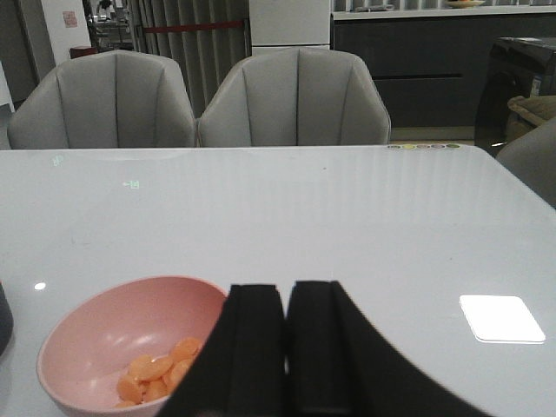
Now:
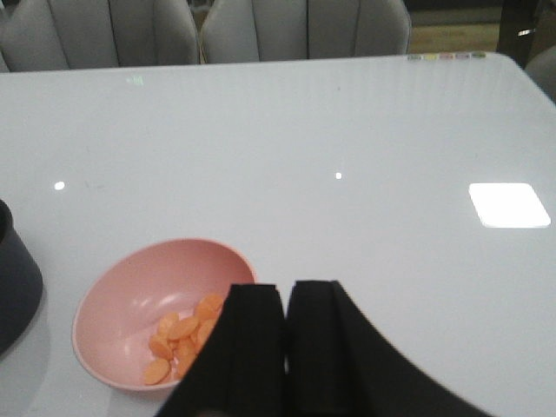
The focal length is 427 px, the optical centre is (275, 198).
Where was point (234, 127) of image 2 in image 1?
[223, 196]
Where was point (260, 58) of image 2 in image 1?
[251, 145]
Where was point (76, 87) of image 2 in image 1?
[74, 162]
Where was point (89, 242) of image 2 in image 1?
[67, 291]
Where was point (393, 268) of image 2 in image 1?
[378, 319]
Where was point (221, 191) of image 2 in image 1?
[206, 249]
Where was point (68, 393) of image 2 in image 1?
out of view
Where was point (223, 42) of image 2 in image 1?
[219, 133]
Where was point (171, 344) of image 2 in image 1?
[141, 386]
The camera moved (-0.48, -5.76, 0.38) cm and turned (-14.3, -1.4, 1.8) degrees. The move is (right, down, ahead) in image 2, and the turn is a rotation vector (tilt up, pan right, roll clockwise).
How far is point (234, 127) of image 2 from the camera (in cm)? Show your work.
Match in image 1: (223, 196)
Lens distortion: small
With the camera's turn undone = (223, 196) rotated by (14.3, 1.4, -1.8) degrees = (230, 89)
Disparity in y = 89 - 127 = -38 px
Pixels from centre = 89 - 198 = -109 px
Depth = (focal length * move down - pixels from centre * move ahead) / disparity = (427 * (-5.76) - (-109) * 0.38) / (-38) = (-2459.52 - (-41.42)) / (-38) = -2418.1 / (-38) = 63.6 cm
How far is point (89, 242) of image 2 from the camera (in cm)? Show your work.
Match in image 1: (67, 291)
Lens distortion: small
With the camera's turn undone = (67, 291) rotated by (14.3, 1.4, -1.8) degrees = (86, 189)
Disparity in y = 189 - 242 = -53 px
Pixels from centre = 189 - 198 = -9 px
Depth = (focal length * move down - pixels from centre * move ahead) / disparity = (427 * (-5.76) - (-9) * 0.38) / (-53) = (-2459.52 - (-3.42)) / (-53) = -2456.1 / (-53) = 46.3 cm
